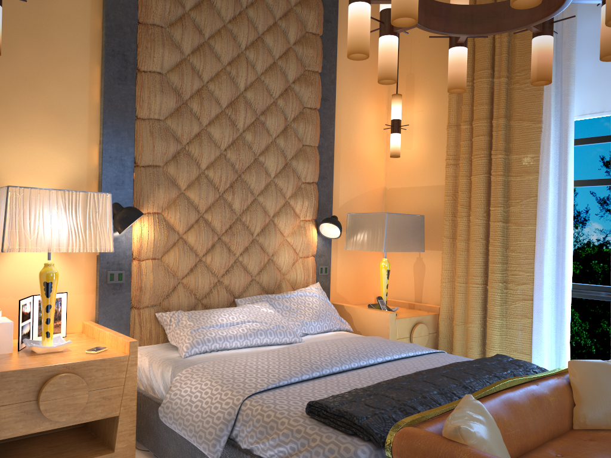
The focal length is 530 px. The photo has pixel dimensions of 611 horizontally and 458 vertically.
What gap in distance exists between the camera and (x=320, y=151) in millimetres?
4267

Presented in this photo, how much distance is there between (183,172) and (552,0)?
2.28 meters

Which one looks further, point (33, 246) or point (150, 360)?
point (150, 360)

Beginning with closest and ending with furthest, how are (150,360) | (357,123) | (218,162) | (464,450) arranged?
(464,450) → (150,360) → (218,162) → (357,123)

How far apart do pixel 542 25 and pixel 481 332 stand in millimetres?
2287

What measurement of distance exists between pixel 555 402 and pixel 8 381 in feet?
7.87

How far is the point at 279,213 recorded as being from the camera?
13.0 feet

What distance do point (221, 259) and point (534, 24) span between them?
7.66 ft

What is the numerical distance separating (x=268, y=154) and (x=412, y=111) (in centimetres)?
151

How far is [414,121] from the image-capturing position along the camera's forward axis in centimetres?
462

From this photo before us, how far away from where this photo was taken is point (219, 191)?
3.64m

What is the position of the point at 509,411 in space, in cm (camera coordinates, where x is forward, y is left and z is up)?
(215, -83, -70)

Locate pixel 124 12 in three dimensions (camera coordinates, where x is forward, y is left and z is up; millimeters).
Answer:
(3193, 1093, 1372)

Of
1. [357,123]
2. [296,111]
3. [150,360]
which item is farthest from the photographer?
[357,123]

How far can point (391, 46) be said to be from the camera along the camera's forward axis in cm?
235

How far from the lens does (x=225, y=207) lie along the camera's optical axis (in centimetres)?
365

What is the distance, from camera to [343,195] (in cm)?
452

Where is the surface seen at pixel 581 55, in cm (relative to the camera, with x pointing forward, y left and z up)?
(378, -197, 132)

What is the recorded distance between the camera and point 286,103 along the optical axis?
397 centimetres

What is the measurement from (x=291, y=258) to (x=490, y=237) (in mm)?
1469

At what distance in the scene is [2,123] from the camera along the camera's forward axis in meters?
2.83

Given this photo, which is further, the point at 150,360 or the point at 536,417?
the point at 150,360
